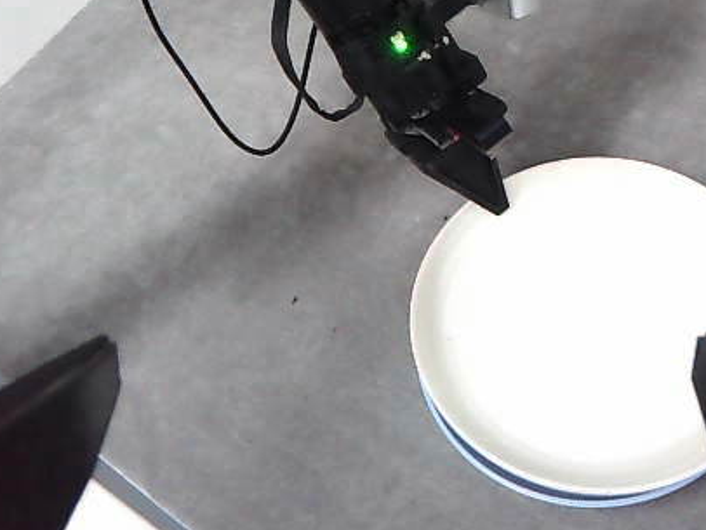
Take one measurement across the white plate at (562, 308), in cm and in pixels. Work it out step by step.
Physical span: about 20.4 cm
Edge pixels: (492, 463), (695, 183)
Span in pixels = sqrt((695 - 492)^2 + (463 - 183)^2) = 346 px
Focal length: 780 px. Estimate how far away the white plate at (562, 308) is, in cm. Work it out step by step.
Distance = focal length * physical span / span in pixels = 780 * 20.4 / 346 = 46.0 cm
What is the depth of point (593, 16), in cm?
62.2
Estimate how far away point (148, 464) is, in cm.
51.1
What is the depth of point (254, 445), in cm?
49.6
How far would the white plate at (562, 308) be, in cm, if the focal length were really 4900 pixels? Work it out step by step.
Distance = focal length * physical span / span in pixels = 4900 * 20.4 / 346 = 288.9 cm
